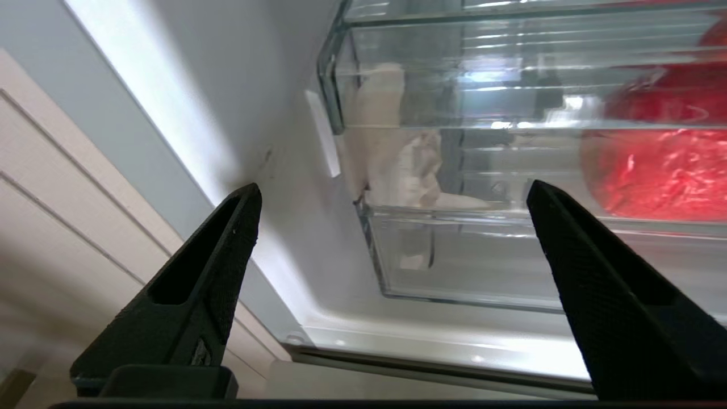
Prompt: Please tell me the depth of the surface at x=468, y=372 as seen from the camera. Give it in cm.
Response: roughly 23.1 cm

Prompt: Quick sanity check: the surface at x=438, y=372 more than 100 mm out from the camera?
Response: yes

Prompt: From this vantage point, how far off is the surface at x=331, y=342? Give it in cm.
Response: roughly 24.1 cm

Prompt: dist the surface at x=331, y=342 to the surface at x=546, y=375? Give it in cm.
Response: roughly 13.4 cm

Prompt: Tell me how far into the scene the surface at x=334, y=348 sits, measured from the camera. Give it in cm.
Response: roughly 24.4 cm

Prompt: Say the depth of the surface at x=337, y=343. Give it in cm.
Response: roughly 24.0 cm

